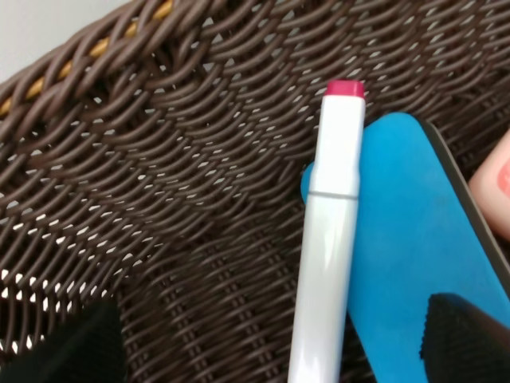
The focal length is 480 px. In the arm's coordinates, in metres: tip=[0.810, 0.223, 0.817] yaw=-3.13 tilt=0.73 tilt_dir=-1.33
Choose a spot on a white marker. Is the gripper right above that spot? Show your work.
White marker: pixel (331, 240)
Going straight down, the gripper lands at: (288, 317)
Error right in the picture ≈ 0.014 m
Error up in the picture ≈ 0.022 m
Picture right, in the arm's axes = (cos(yaw), sin(yaw)) = (cos(-3.13), sin(-3.13)) = (-1.000, -0.012)
Picture up, in the arm's axes = (-sin(yaw), cos(yaw)) = (0.012, -1.000)
Move = error right × picture right + error up × picture up = 0.014 × (-1.000, -0.012) + 0.022 × (0.012, -1.000) = (-0.014, -0.022) m
Goal = tip + move = (0.810, 0.223) + (-0.014, -0.022) = (0.796, 0.201) m
Length of the move = √((-0.014)² + (-0.022)²) = 0.026 m
Lined up (within 0.02 m)? 0.026 ≥ 0.02, so no
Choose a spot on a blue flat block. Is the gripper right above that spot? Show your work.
Blue flat block: pixel (406, 240)
Going straight down, the gripper lands at: (288, 317)
Error right in the picture ≈ 0.037 m
Error up in the picture ≈ 0.022 m
Picture right, in the arm's axes = (cos(yaw), sin(yaw)) = (cos(-3.13), sin(-3.13)) = (-1.000, -0.012)
Picture up, in the arm's axes = (-sin(yaw), cos(yaw)) = (0.012, -1.000)
Move = error right × picture right + error up × picture up = 0.037 × (-1.000, -0.012) + 0.022 × (0.012, -1.000) = (-0.037, -0.022) m
Goal = tip + move = (0.810, 0.223) + (-0.037, -0.022) = (0.773, 0.201) m
Length of the move = √((-0.037)² + (-0.022)²) = 0.043 m
Lined up (within 0.02 m)? 0.043 ≥ 0.02, so no
